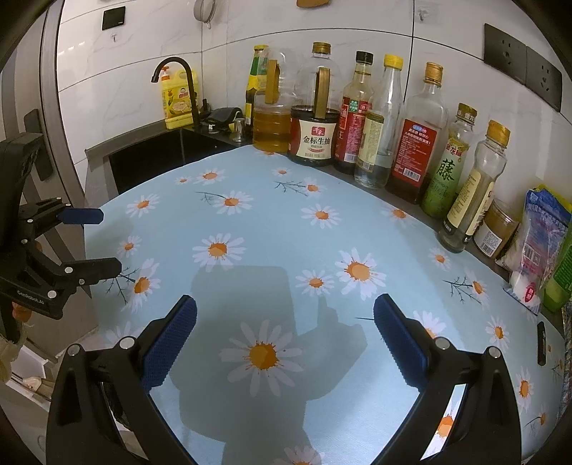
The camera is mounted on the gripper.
**Hey, which is nearer the camera, pixel 458,180 or pixel 281,361?
A: pixel 281,361
B: pixel 458,180**
A

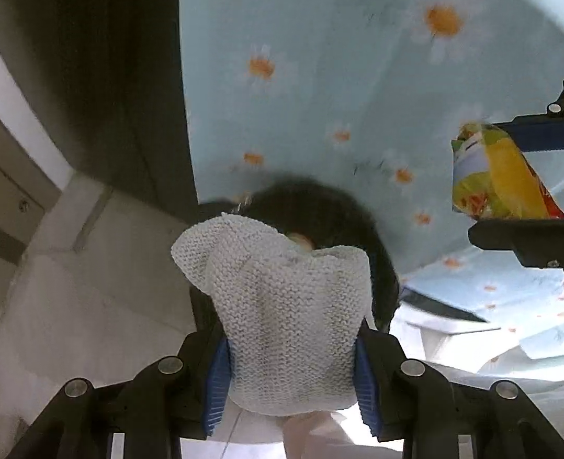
**Hey, which is nearer the camera, the crumpled white knitted cloth at 286,316 or the light blue daisy cloth at 344,32?
A: the light blue daisy cloth
B: the crumpled white knitted cloth**
B

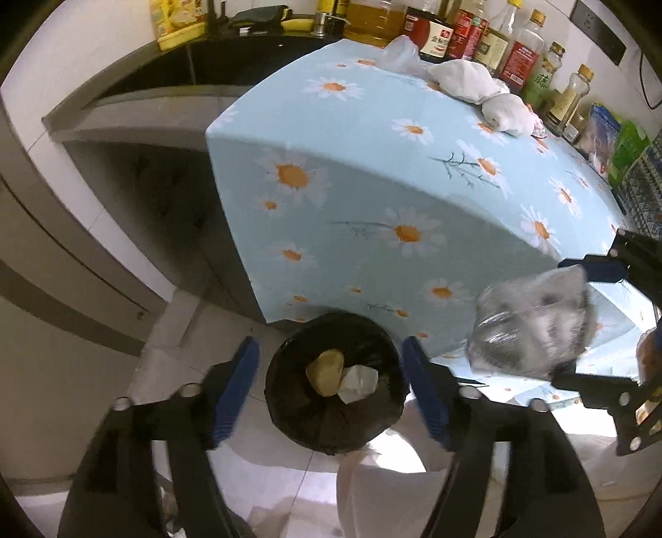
**Hey, which is nearer the camera, the black-lined bin at 335,381 or pixel 248,165?
A: pixel 248,165
B: the black-lined bin at 335,381**
A

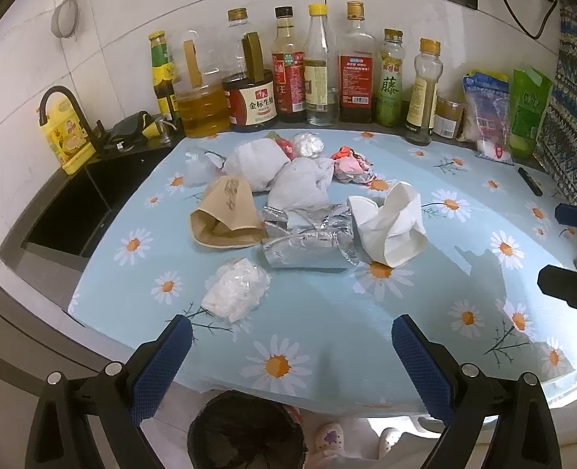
**Hey, which is nearer the camera, the black-lined bin at 247,443 or pixel 157,384?
A: the black-lined bin at 247,443
B: pixel 157,384**
B

